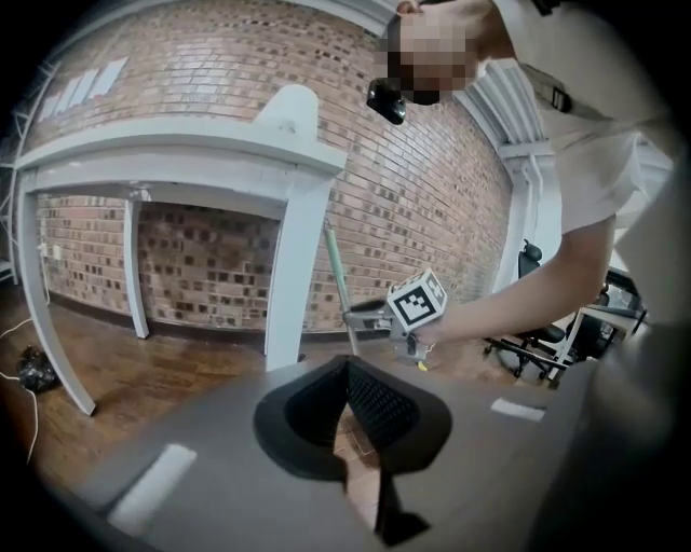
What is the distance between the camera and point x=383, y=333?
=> 1172 mm.
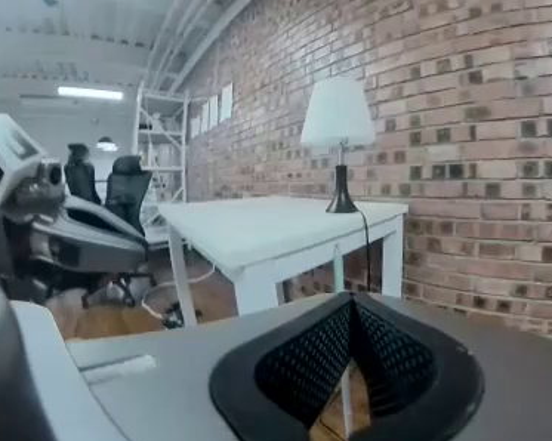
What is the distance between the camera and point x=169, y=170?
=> 2833 mm.
